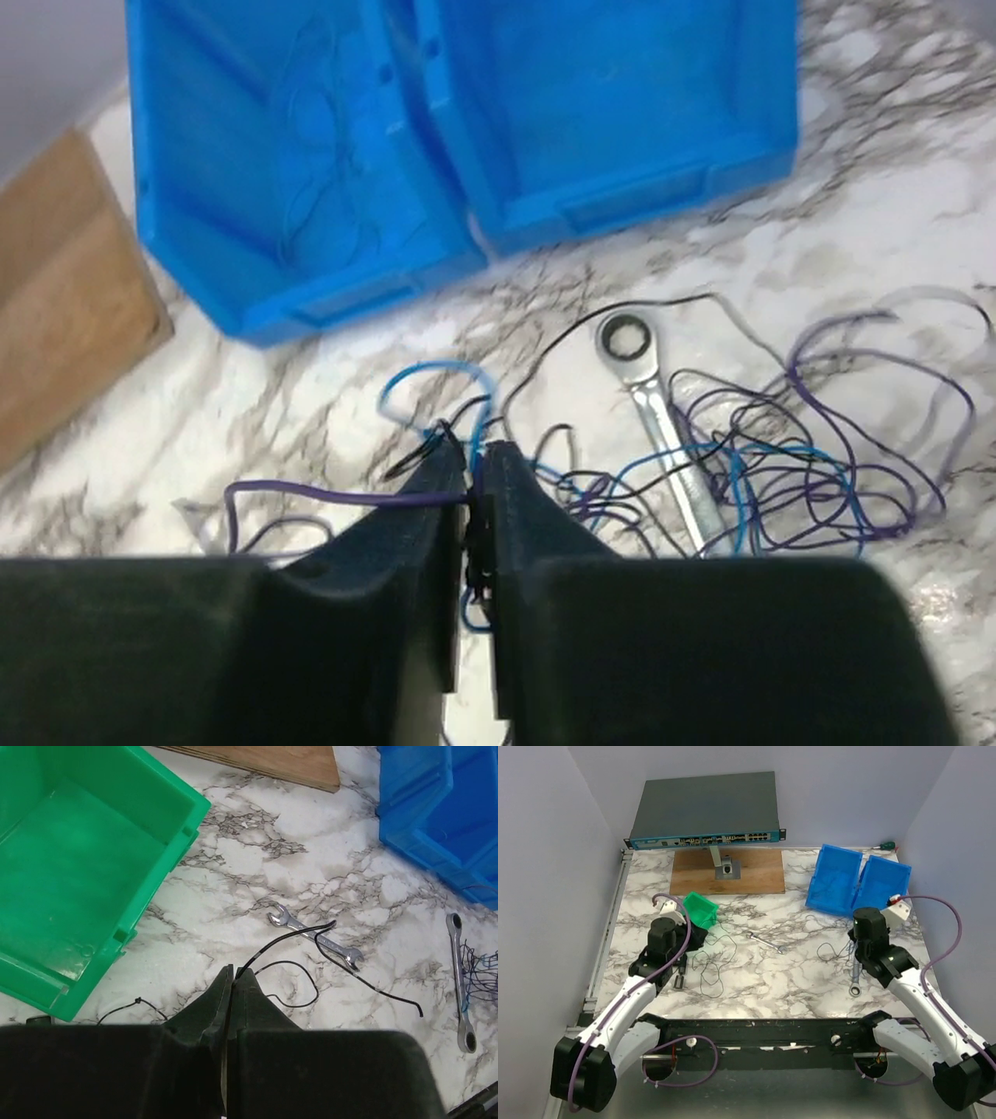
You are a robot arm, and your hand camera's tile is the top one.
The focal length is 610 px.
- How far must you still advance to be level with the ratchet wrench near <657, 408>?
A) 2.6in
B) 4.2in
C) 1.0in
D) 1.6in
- B
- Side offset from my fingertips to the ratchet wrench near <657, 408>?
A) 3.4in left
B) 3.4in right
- B
